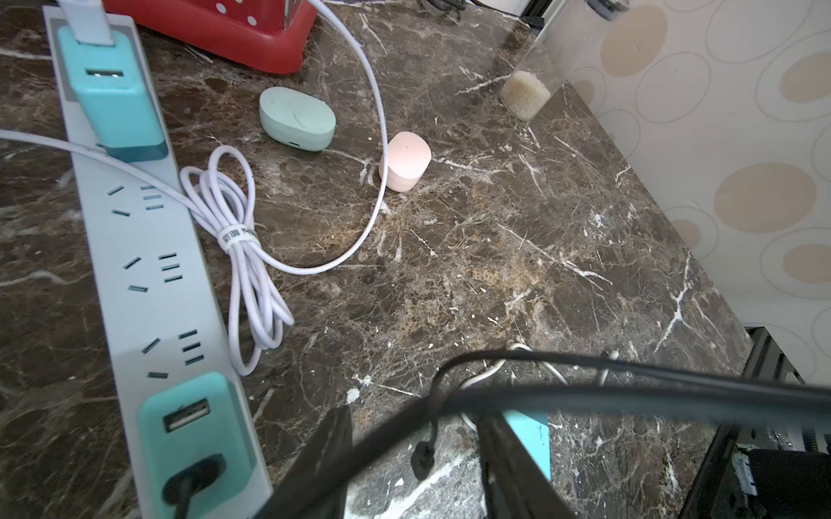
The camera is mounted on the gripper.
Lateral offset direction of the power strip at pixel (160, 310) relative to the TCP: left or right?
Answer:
Left
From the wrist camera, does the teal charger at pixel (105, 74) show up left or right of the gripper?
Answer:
Left
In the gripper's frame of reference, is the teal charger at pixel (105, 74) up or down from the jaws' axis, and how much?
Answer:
3.9 in up
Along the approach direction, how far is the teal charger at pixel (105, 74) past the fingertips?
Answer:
Approximately 3.7 in
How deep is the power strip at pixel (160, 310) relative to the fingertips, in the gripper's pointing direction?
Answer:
Approximately 2.2 in
